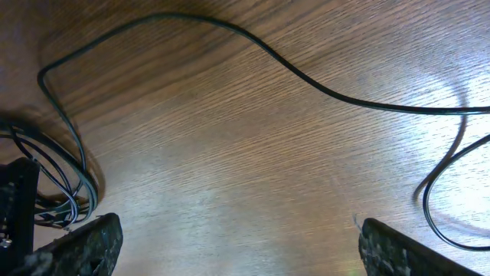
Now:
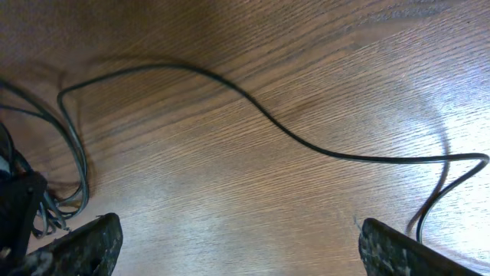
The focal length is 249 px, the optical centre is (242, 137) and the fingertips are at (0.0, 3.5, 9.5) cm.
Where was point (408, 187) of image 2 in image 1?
[404, 150]
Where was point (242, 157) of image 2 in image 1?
[230, 125]
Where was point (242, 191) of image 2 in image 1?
[232, 161]
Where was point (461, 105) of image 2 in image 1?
[463, 58]
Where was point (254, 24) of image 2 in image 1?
out of view
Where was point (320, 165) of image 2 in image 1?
[312, 131]
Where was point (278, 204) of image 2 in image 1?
[270, 173]
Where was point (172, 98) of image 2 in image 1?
[153, 63]
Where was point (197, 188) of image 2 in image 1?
[186, 161]
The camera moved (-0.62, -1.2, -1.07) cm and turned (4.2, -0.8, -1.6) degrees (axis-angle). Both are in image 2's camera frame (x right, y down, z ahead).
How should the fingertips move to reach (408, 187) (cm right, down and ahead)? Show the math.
Match in image 1: (404, 150)
Lens distortion: small
Without the rotation = (404, 150) rotated by (-4.2, 0.8, 1.6) degrees = (410, 173)
Shift in y = 173 - 187 = -14 px
Pixels from centre = 173 - 137 = 36 px
Depth = (focal length * move down - pixels from centre * move ahead) / shift = (249 * (-1.2) - 36 * (-1.07)) / (-14) = (-298.8 - (-38.52)) / (-14) = -260.28 / (-14) = 18.6 cm
Right of the camera = (x - centre x) * depth / focal length = (408 - 242) * 18.6 / 249 = 12.4 cm
Down from the camera = (y - centre y) * depth / focal length = (187 - 137) * 18.6 / 249 = 3.7 cm
From the fingertips = (right, down, depth) - fingertips = (12.4, 3.7, 18.6) - (0.0, 3.5, 9.5) = (12.4, 0.2, 9.1) cm
Would the fingertips close on that exact spot? no
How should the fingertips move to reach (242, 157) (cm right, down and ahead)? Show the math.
Match in image 1: (230, 125)
Lens distortion: small
Without the rotation = (230, 125) rotated by (-4.2, 0.8, 1.6) degrees = (234, 143)
Shift in y = 143 - 157 = -14 px
Pixels from centre = 143 - 137 = 6 px
Depth = (focal length * move down - pixels from centre * move ahead) / shift = (249 * (-1.2) - 6 * (-1.07)) / (-14) = (-298.8 - (-6.42)) / (-14) = -292.38 / (-14) = 20.9 cm
Right of the camera = (x - centre x) * depth / focal length = (242 - 242) * 20.9 / 249 = 0.0 cm
Down from the camera = (y - centre y) * depth / focal length = (157 - 137) * 20.9 / 249 = 1.7 cm
From the fingertips = (right, down, depth) - fingertips = (0.0, 1.7, 20.9) - (0.0, 3.5, 9.5) = (0.0, -1.8, 11.4) cm
Would the fingertips close on that exact spot? no
